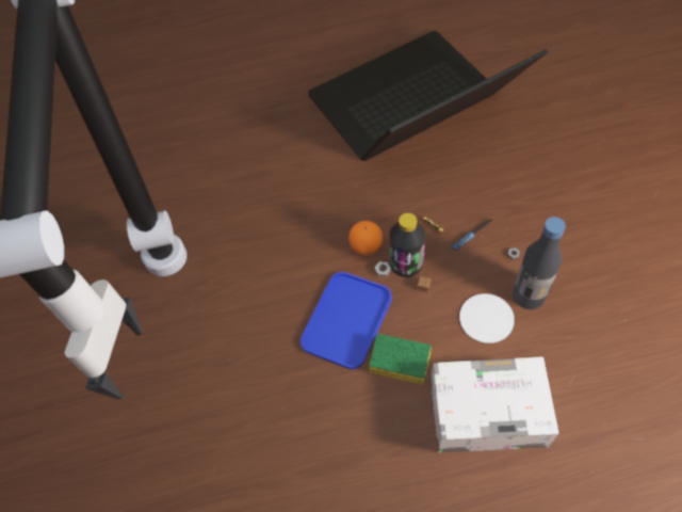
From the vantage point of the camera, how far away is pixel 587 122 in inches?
56.10

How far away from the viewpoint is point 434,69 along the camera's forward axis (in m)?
1.519

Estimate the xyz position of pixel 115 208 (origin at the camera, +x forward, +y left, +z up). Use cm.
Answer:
(138.8, 47.2, 9.9)

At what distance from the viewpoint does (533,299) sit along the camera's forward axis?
1.171m

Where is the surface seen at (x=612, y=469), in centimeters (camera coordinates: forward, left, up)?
(105.3, -43.0, -33.9)

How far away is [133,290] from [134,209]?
0.652 feet

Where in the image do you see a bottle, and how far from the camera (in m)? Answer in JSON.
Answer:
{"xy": [539, 267], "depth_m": 1.085}

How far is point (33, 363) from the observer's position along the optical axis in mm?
1216

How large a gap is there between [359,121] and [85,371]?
848mm

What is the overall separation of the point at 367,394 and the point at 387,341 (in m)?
0.096

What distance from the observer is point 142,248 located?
1215 millimetres

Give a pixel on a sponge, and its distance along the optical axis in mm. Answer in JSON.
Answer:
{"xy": [400, 358], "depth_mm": 1137}

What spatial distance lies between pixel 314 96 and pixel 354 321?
1.856 ft

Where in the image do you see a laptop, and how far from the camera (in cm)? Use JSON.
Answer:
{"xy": [406, 93], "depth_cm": 148.7}

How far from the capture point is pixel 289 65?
157.5 centimetres

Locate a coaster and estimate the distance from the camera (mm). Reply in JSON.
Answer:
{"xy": [486, 318], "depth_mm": 1198}

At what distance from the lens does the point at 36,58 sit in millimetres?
815

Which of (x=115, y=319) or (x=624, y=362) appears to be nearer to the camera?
(x=115, y=319)

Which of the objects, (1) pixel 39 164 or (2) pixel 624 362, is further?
(2) pixel 624 362

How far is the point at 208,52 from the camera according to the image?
5.302ft

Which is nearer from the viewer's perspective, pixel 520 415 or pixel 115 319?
pixel 115 319
